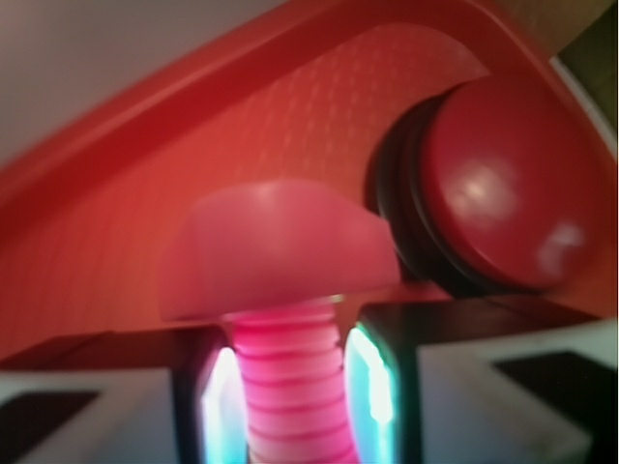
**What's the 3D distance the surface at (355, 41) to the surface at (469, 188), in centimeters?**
9.0

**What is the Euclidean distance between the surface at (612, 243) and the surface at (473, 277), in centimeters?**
10.8

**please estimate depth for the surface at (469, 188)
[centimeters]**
9.4

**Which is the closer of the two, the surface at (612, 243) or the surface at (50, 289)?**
surface at (50, 289)

